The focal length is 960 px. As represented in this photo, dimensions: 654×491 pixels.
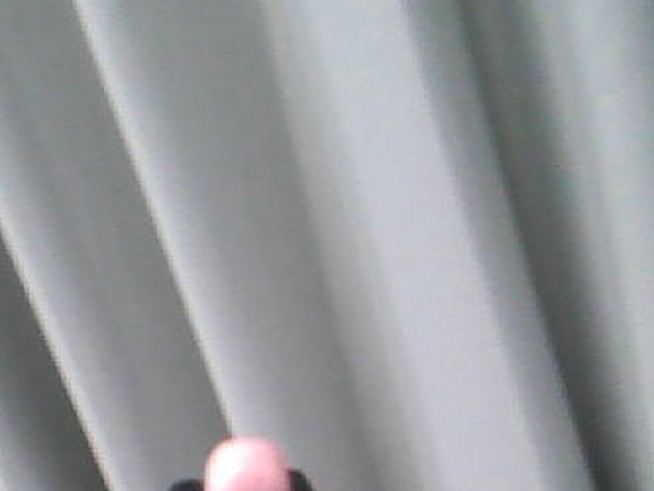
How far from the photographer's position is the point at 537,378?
48.2 cm

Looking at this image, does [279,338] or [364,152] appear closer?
[364,152]

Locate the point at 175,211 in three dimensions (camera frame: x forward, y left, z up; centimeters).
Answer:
(47.7, 7.5, 1.7)

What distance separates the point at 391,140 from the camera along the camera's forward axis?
0.453 metres

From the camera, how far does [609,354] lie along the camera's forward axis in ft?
1.624

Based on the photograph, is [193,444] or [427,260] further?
[193,444]

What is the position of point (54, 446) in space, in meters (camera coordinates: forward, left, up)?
(0.571, 0.165, -0.122)

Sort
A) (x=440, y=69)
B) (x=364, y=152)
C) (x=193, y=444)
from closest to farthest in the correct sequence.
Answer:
(x=440, y=69)
(x=364, y=152)
(x=193, y=444)

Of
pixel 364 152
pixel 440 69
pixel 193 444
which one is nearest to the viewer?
pixel 440 69

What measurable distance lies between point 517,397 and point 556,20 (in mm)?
178

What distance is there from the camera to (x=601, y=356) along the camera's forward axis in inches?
19.60

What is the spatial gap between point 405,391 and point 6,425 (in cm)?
23.4

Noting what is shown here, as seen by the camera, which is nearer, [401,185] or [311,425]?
[401,185]

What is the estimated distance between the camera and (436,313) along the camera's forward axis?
486mm

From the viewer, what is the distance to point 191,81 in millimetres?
459

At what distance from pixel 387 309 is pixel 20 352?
219 mm

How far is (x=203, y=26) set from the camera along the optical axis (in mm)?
452

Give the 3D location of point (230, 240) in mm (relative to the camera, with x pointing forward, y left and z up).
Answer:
(491, 49, 3)

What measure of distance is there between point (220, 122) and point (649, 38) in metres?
0.191

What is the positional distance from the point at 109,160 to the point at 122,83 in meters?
0.069

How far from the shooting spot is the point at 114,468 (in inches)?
21.67

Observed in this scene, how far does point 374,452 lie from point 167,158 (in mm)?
209

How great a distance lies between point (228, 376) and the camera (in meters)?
0.504
